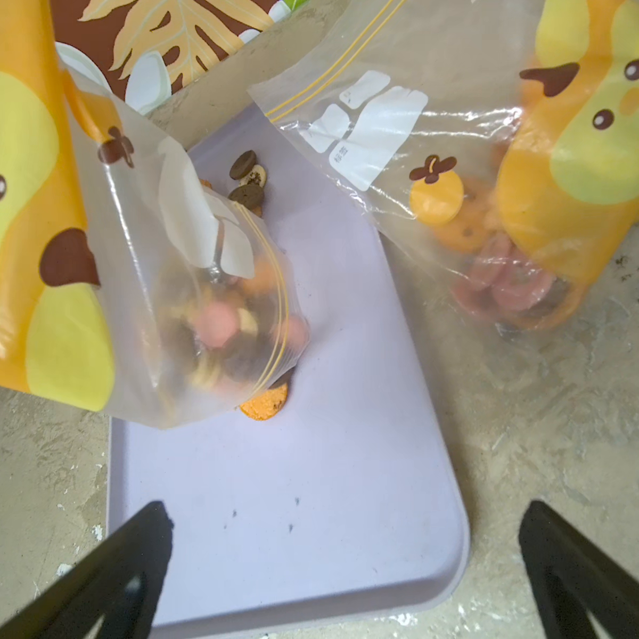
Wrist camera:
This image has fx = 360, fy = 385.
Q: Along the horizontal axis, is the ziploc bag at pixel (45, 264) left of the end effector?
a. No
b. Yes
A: b. Yes
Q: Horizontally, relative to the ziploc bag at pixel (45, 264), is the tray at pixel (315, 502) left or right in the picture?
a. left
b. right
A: b. right
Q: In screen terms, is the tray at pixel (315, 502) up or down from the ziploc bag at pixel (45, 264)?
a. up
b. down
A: b. down
